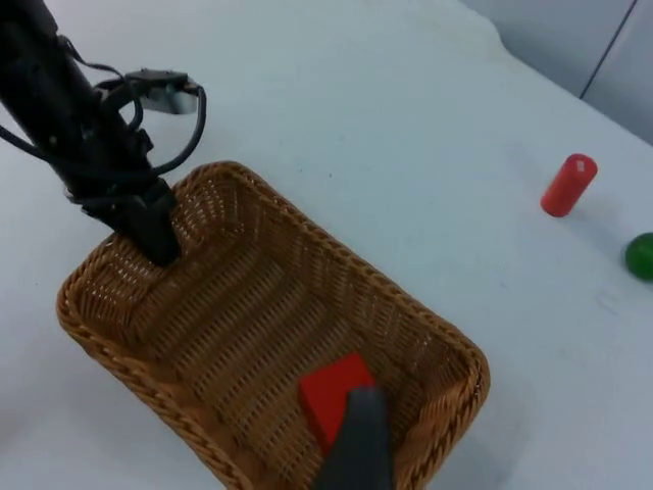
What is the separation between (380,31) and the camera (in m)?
0.73

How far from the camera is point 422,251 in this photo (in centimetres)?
57.5

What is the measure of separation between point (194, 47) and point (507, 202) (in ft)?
1.25

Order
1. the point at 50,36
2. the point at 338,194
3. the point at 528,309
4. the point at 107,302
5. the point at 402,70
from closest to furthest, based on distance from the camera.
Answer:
1. the point at 50,36
2. the point at 107,302
3. the point at 528,309
4. the point at 338,194
5. the point at 402,70

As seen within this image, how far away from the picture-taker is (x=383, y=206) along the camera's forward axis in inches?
23.58

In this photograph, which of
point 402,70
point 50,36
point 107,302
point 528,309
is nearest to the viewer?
point 50,36

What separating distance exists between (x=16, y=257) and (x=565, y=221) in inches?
19.85

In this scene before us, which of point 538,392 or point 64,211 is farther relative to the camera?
point 64,211

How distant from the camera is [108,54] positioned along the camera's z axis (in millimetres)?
681

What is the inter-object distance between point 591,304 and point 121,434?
1.343ft

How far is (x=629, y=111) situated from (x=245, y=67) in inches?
16.78

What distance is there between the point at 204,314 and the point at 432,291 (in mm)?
200

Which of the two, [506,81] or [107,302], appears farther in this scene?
[506,81]

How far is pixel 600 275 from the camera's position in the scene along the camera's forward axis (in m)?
0.57

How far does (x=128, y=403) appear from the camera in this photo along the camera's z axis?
0.49 metres

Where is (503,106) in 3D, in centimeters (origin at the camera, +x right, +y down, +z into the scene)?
(19.3, -16.9, 67.8)

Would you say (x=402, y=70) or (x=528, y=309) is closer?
(x=528, y=309)

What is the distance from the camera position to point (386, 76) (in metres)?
0.69

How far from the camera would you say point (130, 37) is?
2.288 feet

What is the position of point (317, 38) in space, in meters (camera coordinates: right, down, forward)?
(-0.009, -0.258, 0.717)

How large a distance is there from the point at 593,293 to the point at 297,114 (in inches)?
13.33

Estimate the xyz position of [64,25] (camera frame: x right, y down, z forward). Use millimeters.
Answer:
(-291, -266, 700)

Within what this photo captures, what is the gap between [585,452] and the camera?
0.49 metres
